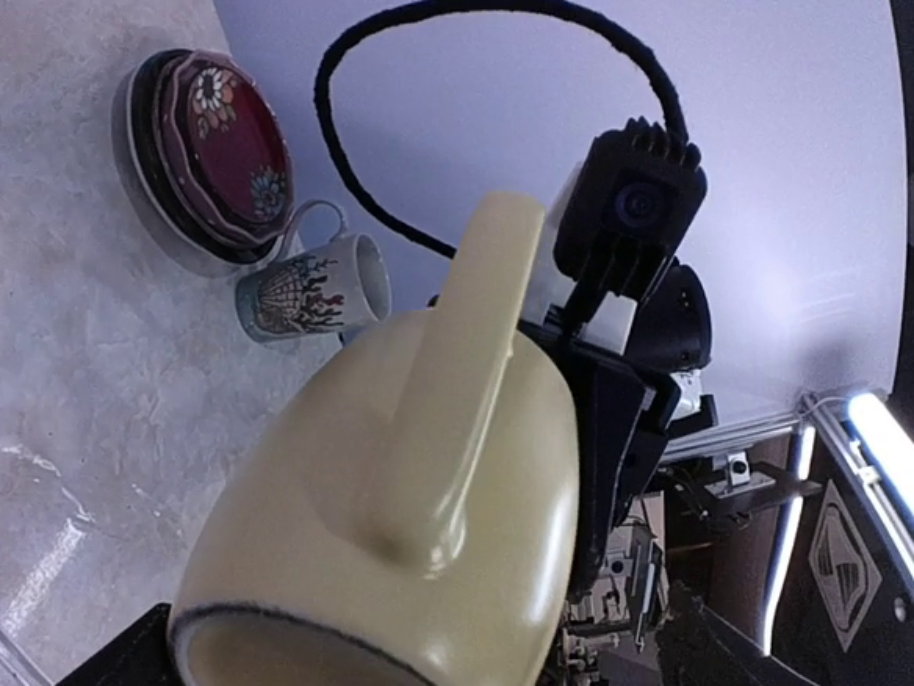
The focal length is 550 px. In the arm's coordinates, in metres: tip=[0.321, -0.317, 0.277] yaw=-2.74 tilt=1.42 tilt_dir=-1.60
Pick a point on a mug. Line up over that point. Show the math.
Mug: pixel (331, 288)
Spot straight below the gripper: left of the picture
Offset right in the picture ≈ 0.207 m
Offset up in the picture ≈ 0.344 m
Picture right, in the arm's axes = (cos(yaw), sin(yaw)) = (cos(-2.74), sin(-2.74)) = (-0.920, -0.391)
Picture up, in the arm's axes = (-sin(yaw), cos(yaw)) = (0.391, -0.920)
Move = offset right · picture right + offset up · picture up = 0.207 · (-0.920, -0.391) + 0.344 · (0.391, -0.920) = (-0.056, -0.397) m
Target = tip + move = (0.321, -0.317) + (-0.056, -0.397) = (0.265, -0.714) m
Distance to move = √((-0.056)² + (-0.397)²) = 0.401 m
Lined up before moving (within 0.02 m)? 0.401 ≥ 0.02, so no
